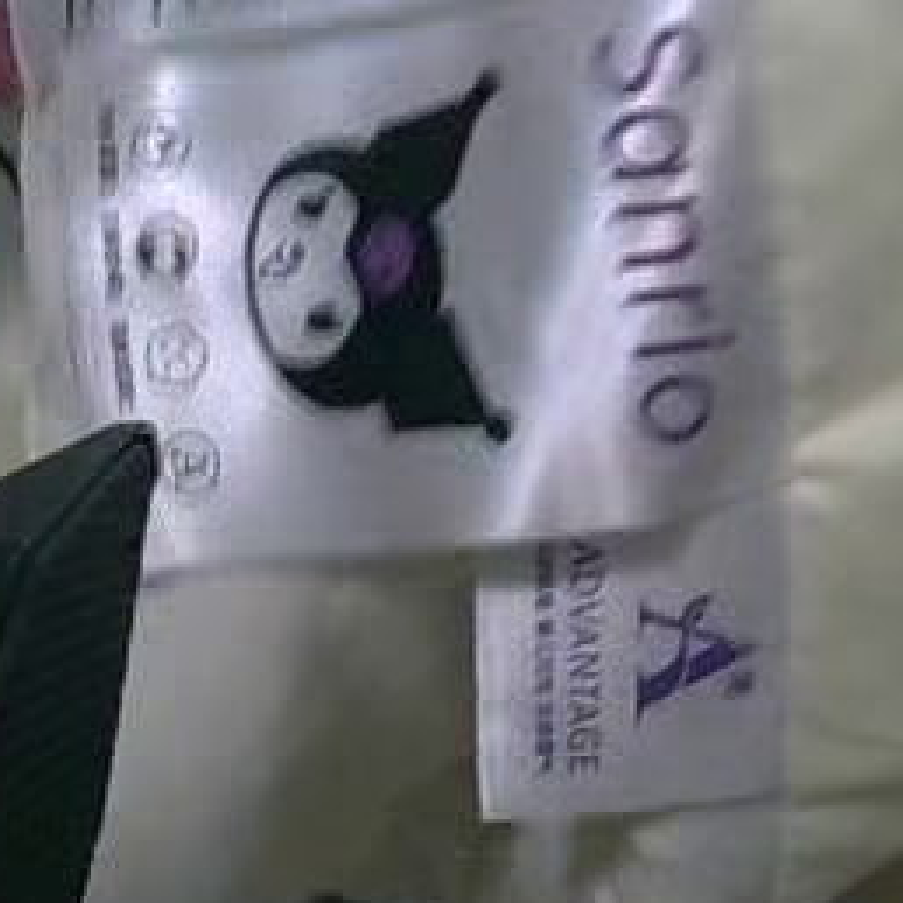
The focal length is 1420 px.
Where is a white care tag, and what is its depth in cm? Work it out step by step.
Location: (631, 649)
Endpoints: (477, 662), (781, 654)
Apparent span = sqrt((781 - 477)^2 + (662 - 654)^2) = 304 px
Real span ≈ 3.3 cm
Distance = focal length * real span / apparent span = 1420 * 3.3 / 304 = 15.4 cm
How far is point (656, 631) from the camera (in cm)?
15.3
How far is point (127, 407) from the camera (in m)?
0.167
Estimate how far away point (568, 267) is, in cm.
14.9
